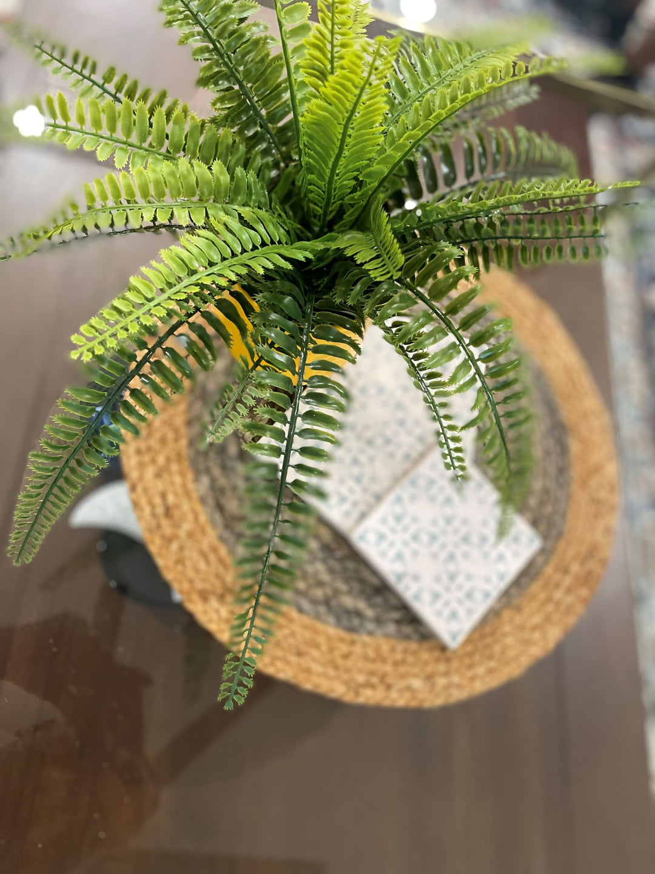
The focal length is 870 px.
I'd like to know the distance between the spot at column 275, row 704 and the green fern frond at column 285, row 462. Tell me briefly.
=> Roughly 32.8 centimeters.
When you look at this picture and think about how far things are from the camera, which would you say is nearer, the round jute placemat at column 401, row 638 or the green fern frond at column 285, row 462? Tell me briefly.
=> Pretty sure it's the green fern frond.
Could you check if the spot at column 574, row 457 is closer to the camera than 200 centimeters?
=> Yep.
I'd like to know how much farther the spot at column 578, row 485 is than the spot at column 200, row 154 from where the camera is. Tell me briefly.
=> Depth difference is 31.3 centimeters.
